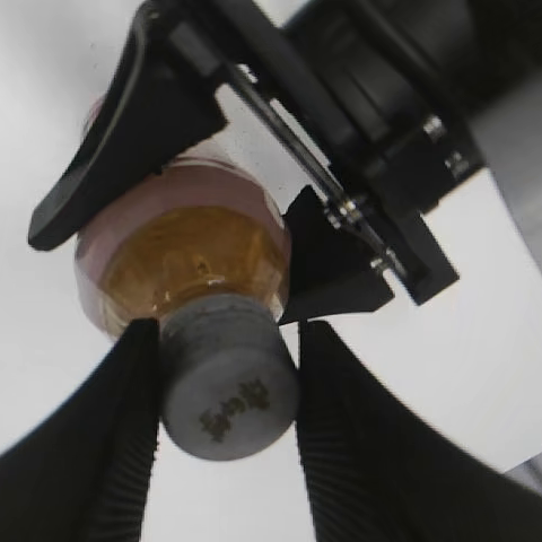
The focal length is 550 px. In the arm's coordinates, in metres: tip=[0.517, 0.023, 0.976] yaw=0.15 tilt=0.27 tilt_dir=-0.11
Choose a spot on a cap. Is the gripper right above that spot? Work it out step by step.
Cap: at (227, 388)
Going straight down, the gripper lands at: (231, 366)
Offset right in the image ≈ -0.004 m
Offset up in the image ≈ 0.006 m (measured parallel to the ground, though from here the point appears below the landing spot)
Image right, in the arm's axes = (cos(yaw), sin(yaw)) = (cos(0.15), sin(0.15)) = (0.989, 0.149)
Image up, in the arm's axes = (-sin(yaw), cos(yaw)) = (-0.149, 0.989)
Move = offset right × image right + offset up × image up = -0.004 × (0.989, 0.149) + 0.006 × (-0.149, 0.989) = (-0.005, 0.005) m
Goal = tip + move = (0.517, 0.023) + (-0.005, 0.005) = (0.512, 0.028) m
Distance to move = √((-0.005)² + 0.005²) = 0.007 m
Lined up (within 0.02 m)? 0.007 < 0.02, so yes
